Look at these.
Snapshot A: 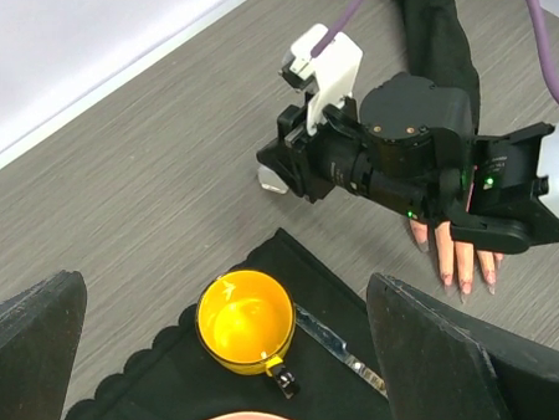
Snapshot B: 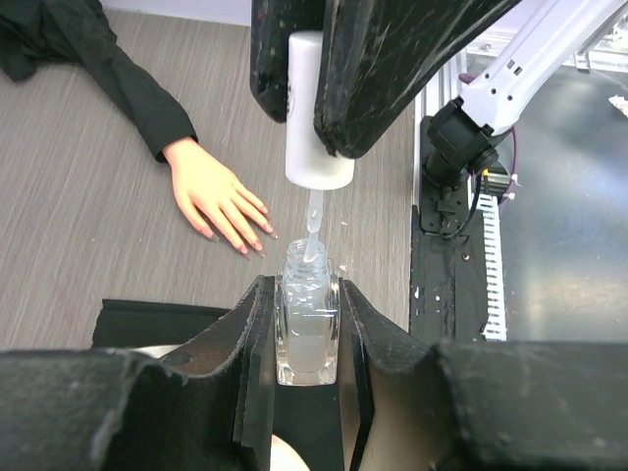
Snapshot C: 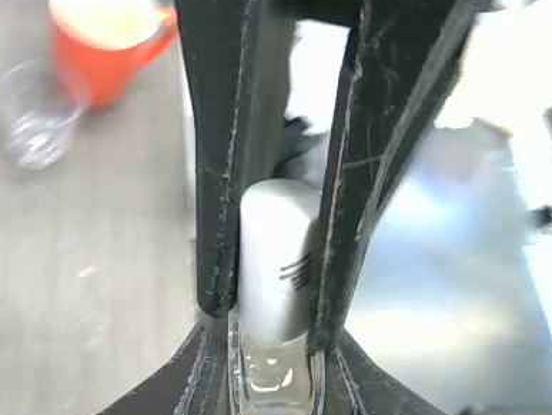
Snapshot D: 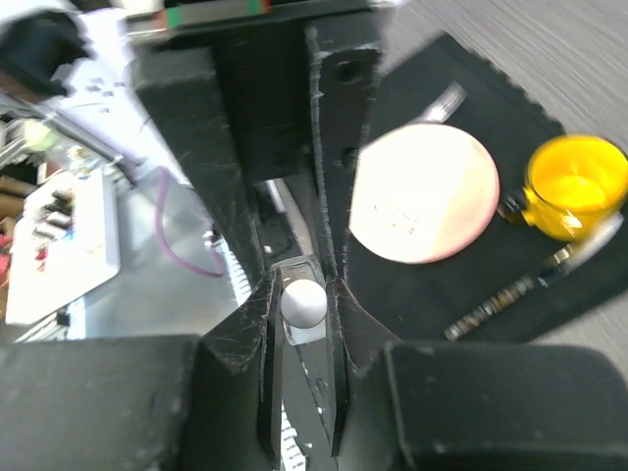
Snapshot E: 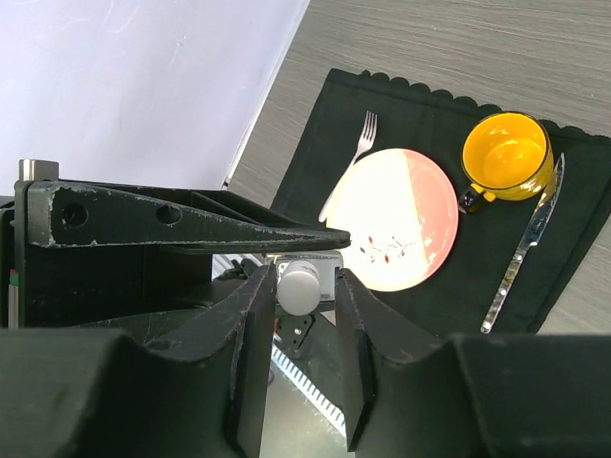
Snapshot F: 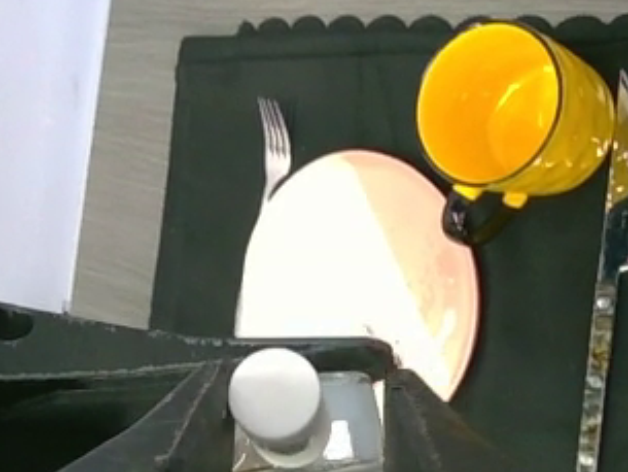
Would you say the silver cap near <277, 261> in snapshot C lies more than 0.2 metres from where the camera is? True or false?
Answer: false
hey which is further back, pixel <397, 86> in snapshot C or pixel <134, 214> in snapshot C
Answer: pixel <134, 214> in snapshot C
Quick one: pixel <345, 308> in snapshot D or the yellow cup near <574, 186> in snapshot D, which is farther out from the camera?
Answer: the yellow cup near <574, 186> in snapshot D
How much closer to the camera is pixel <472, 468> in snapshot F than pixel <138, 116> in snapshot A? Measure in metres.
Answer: 0.540 metres
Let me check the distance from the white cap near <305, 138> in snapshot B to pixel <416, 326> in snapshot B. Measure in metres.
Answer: 0.462 metres
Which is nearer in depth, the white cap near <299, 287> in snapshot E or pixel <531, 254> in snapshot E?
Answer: the white cap near <299, 287> in snapshot E
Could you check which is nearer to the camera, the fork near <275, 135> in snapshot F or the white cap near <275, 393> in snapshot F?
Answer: the white cap
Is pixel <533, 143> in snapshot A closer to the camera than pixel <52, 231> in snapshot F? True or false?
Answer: true
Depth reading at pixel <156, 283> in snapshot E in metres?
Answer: 0.179 metres
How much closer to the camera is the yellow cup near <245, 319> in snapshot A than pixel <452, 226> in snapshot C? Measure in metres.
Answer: 0.199 metres
